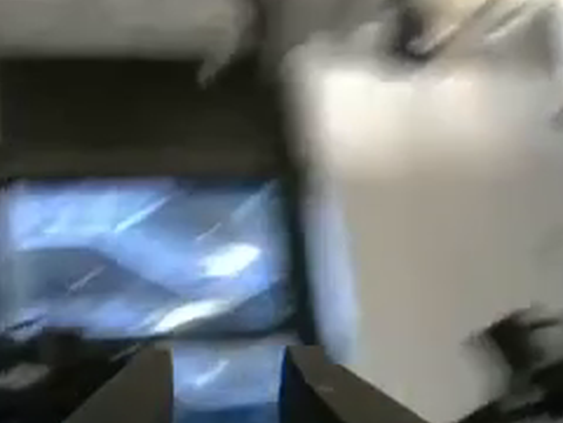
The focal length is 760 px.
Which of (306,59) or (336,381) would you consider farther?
(306,59)

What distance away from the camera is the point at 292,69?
2.61m

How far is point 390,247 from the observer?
250.9cm

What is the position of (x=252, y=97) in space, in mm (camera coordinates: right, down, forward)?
(-146, -513, 3499)

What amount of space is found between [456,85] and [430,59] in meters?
0.12

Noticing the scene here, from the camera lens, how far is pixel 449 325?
247.8cm

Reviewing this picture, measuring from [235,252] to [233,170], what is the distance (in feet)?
1.21

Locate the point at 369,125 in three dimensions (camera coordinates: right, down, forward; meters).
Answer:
(0.278, -0.281, 2.615)

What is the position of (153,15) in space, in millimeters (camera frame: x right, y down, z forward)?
(-524, -790, 3065)

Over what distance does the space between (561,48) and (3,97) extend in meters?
2.19

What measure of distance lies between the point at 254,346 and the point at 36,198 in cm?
114.2

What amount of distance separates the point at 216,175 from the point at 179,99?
14.86 inches

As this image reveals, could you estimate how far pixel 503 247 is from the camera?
8.449 feet

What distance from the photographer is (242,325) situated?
10.813 feet

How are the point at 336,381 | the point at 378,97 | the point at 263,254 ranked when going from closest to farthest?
the point at 336,381 → the point at 378,97 → the point at 263,254

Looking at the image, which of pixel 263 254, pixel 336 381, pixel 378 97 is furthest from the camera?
pixel 263 254

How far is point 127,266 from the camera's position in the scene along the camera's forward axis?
323.6 centimetres

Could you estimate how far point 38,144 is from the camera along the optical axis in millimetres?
3209

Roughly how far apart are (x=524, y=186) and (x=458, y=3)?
643mm

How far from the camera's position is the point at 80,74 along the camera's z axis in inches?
130.30

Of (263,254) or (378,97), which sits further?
(263,254)

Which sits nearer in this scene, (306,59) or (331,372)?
(331,372)

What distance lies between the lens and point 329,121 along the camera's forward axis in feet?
8.53
